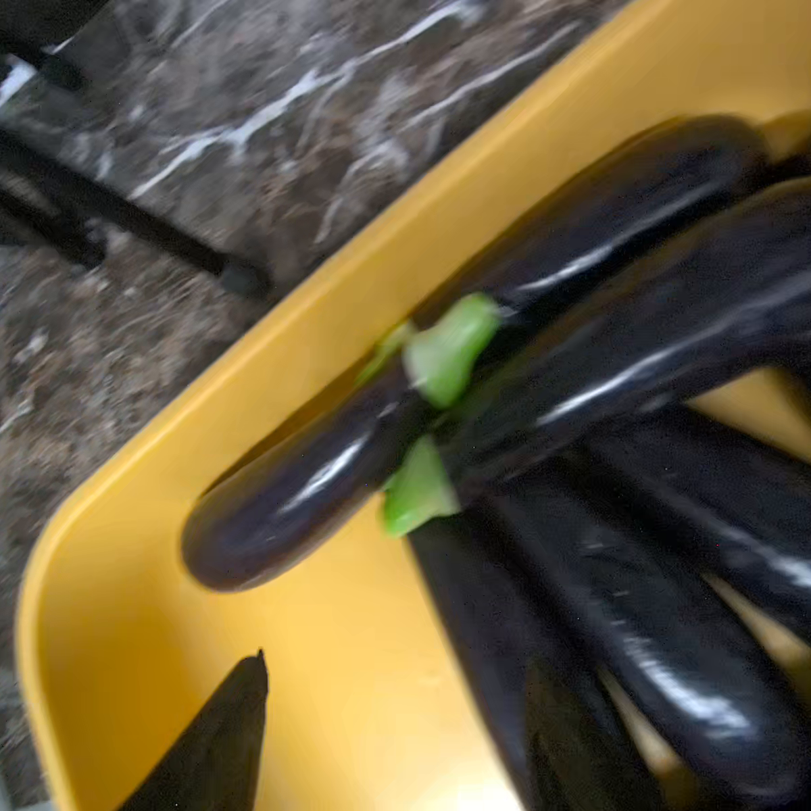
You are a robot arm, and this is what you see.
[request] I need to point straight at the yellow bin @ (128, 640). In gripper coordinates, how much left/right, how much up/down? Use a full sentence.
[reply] The sideways and vertical offset from the gripper's axis to the yellow bin @ (128, 640) is 11.2 centimeters to the left and 7.8 centimeters down.
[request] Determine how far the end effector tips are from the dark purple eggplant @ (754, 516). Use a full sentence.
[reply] Measured at the fingertips, my distance to the dark purple eggplant @ (754, 516) is 11.0 centimeters.
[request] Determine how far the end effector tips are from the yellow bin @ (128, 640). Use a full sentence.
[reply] Measured at the fingertips, my distance to the yellow bin @ (128, 640) is 15.4 centimeters.
